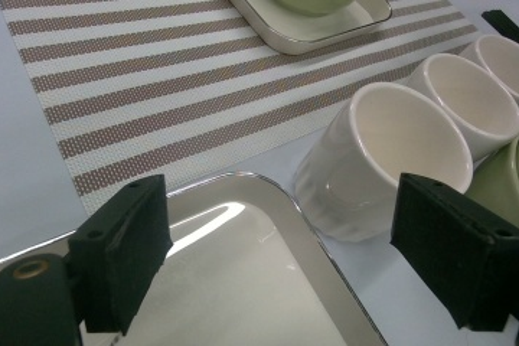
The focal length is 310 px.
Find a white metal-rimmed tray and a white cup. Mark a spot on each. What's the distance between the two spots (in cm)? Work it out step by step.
White metal-rimmed tray: pixel (250, 289), depth: about 15.4 cm
White cup: pixel (449, 78), depth: about 19.1 cm
Offset across the image: about 16.8 cm
Depth offset = 19.1 - 15.4 = 3.7 cm
Total distance = sqrt(offset across the image^2 + depth offset^2) = sqrt(16.8^2 + 3.7^2) = 17.2 cm
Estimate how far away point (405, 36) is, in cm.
31.4
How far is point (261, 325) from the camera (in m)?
0.15
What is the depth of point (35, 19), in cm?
19.4
